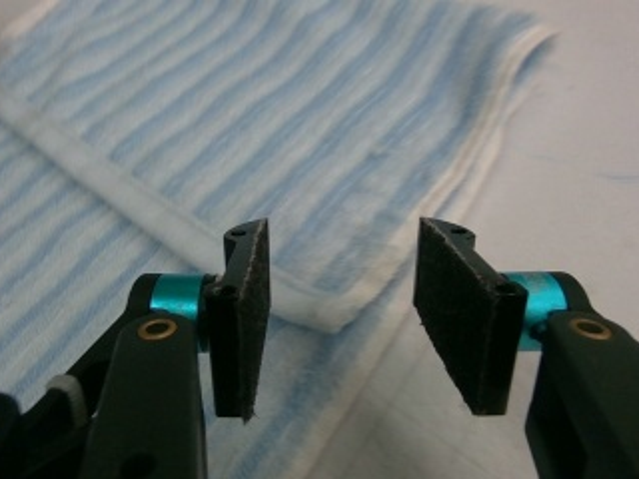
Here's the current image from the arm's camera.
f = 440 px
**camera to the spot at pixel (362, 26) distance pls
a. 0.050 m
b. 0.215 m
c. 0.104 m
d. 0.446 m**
b. 0.215 m

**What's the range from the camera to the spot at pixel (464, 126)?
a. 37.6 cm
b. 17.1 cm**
b. 17.1 cm

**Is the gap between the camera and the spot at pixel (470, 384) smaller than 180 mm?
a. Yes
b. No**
a. Yes

